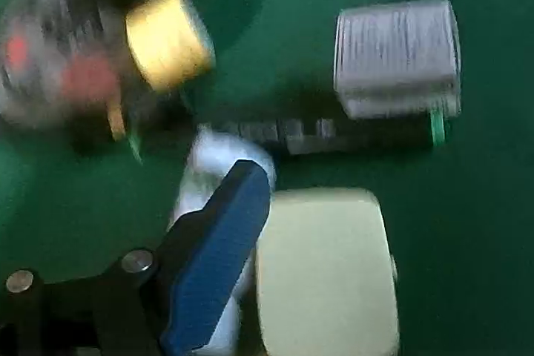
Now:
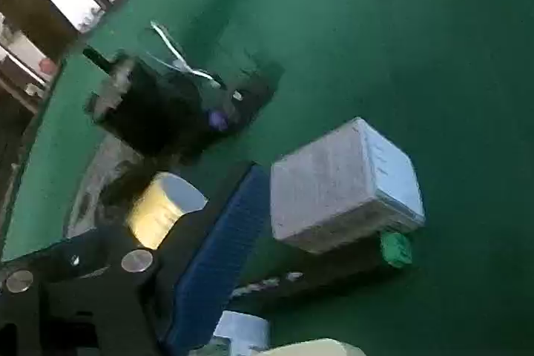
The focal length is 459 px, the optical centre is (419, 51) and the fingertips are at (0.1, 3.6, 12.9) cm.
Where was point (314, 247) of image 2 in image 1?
[359, 104]
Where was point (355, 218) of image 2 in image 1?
[423, 85]
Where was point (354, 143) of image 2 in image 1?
[439, 20]
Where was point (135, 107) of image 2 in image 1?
out of view
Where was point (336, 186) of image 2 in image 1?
[415, 52]
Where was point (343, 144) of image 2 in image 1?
[426, 18]
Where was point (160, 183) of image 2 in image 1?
[177, 4]
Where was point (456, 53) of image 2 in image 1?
out of view
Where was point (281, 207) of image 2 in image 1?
[348, 57]
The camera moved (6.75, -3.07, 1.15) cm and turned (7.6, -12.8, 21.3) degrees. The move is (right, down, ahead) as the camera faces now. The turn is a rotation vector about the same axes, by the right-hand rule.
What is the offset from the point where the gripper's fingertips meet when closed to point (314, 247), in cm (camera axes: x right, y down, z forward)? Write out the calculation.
In image 1: (359, 104)
Lens distortion: large, but it mostly cancels out here
Corrected for the turn = (359, 104) rotated by (-7.6, 12.8, -21.3) degrees = (495, 166)
Disparity in x = 495 - 314 = 181 px
Pixels from centre = 495 - 419 = 76 px
Depth = (focal length * move right - pixels from centre * move ahead) / disparity = (459 * 6.75 - 76 * 1.15) / 181 = (3098.25 - 87.4) / 181 = 3010.85 / 181 = 16.6 cm
Right of the camera ~ -4.1 cm
Down from the camera ~ 7.7 cm
Offset = (right, down, depth) - fingertips = (-4.1, 7.7, 16.6) - (0.1, 3.6, 12.9) = (-4.2, 4.1, 3.7) cm
If I closed now, would that point be between the fingertips? no
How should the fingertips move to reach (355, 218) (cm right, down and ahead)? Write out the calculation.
In image 1: (423, 85)
Lens distortion: small
Corrected for the turn = (423, 85) rotated by (-7.6, 12.8, -21.3) degrees = (551, 124)
Disparity in x = 551 - 355 = 196 px
Pixels from centre = 551 - 419 = 132 px
Depth = (focal length * move right - pixels from centre * move ahead) / disparity = (459 * 6.75 - 132 * 1.15) / 196 = (3098.25 - 151.8) / 196 = 2946.45 / 196 = 15.0 cm
Right of the camera ~ -2.2 cm
Down from the camera ~ 5.8 cm
Offset = (right, down, depth) - fingertips = (-2.2, 5.8, 15.0) - (0.1, 3.6, 12.9) = (-2.3, 2.2, 2.1) cm
If I closed now, would that point be between the fingertips? no
